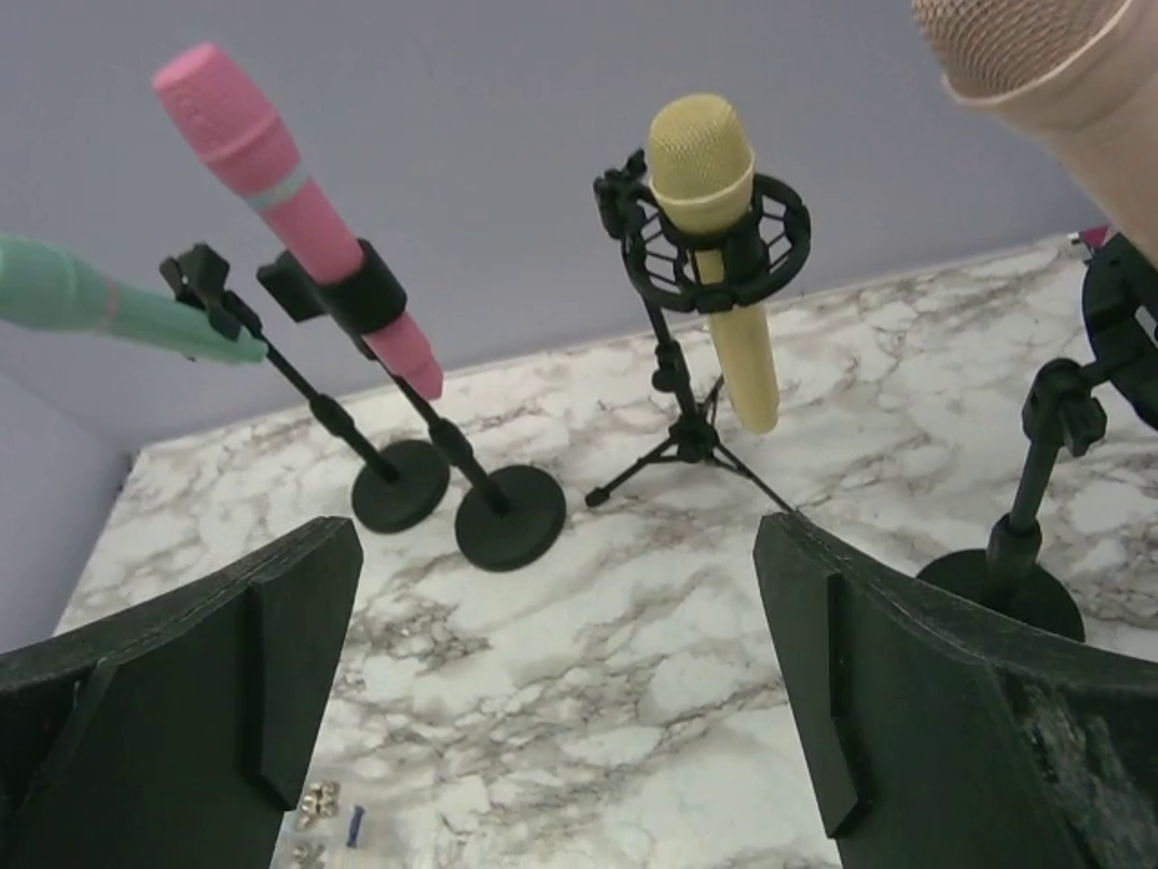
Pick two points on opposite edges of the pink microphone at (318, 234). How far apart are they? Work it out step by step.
True size ≈ 22.7 cm
Endpoints: (177, 58), (440, 387)
Apparent size = √((440 - 177)² + (387 - 58)²) = 421 px
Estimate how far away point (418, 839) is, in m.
0.531
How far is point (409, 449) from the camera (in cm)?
75.6
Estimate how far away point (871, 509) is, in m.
0.568
